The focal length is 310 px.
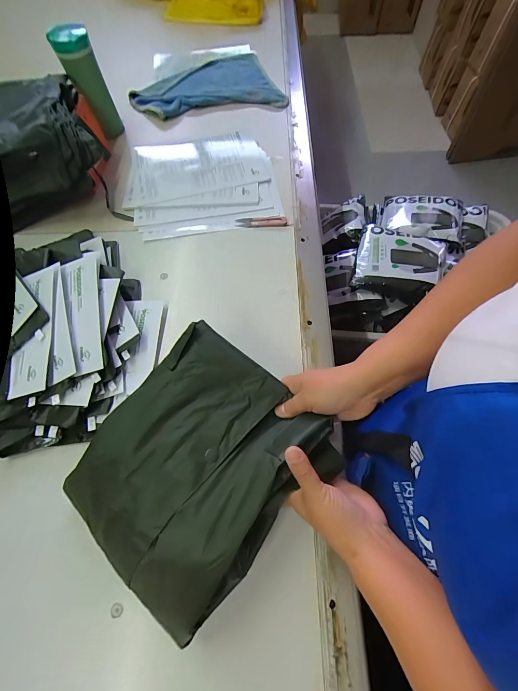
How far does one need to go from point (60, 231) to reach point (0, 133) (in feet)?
0.571

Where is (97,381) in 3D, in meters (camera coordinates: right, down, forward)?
(-0.236, 0.053, 0.450)

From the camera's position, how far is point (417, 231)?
105.7 centimetres

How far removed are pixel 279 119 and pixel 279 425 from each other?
0.784 meters

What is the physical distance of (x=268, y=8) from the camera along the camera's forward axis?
0.947 meters

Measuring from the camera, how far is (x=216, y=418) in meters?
0.357

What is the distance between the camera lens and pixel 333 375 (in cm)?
33.4

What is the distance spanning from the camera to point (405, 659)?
225 mm

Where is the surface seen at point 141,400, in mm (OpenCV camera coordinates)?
(-139, 66, 367)

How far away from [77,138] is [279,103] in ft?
1.676

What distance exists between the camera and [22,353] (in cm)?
46.3

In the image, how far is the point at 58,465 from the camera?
17.50 inches

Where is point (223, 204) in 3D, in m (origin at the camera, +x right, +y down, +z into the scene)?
(-0.074, -0.293, 0.640)

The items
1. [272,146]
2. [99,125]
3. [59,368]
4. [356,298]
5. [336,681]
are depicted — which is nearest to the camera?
[336,681]

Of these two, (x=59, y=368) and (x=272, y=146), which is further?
(x=272, y=146)

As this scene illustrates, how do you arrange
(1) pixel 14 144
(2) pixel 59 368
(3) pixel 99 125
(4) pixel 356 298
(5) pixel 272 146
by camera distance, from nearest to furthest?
(2) pixel 59 368 < (1) pixel 14 144 < (3) pixel 99 125 < (5) pixel 272 146 < (4) pixel 356 298

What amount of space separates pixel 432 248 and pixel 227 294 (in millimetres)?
771

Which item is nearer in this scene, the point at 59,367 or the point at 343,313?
the point at 59,367

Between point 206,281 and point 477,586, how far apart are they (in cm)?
52.3

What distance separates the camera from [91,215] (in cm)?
63.9

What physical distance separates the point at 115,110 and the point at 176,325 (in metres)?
0.594

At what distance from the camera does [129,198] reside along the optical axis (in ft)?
2.100

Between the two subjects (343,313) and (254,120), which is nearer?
(254,120)
